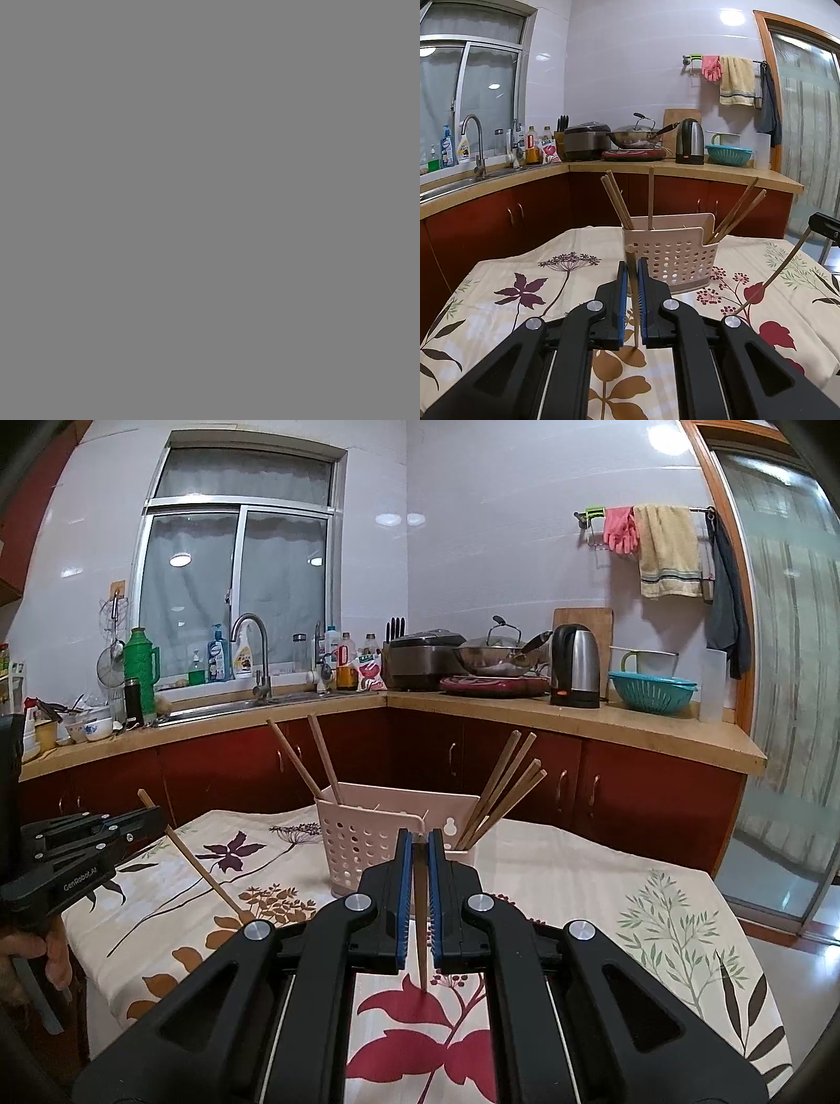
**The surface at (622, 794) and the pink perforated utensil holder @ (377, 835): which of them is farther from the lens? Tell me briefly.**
It would be the surface at (622, 794).

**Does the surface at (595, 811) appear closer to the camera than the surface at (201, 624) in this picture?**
yes

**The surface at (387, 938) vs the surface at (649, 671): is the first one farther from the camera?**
no

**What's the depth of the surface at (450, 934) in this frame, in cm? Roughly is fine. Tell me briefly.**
Somewhere near 7 cm.

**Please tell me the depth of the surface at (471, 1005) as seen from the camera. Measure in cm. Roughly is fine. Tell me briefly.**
24 cm.

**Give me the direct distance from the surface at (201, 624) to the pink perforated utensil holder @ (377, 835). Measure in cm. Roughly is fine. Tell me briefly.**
Around 157 cm.

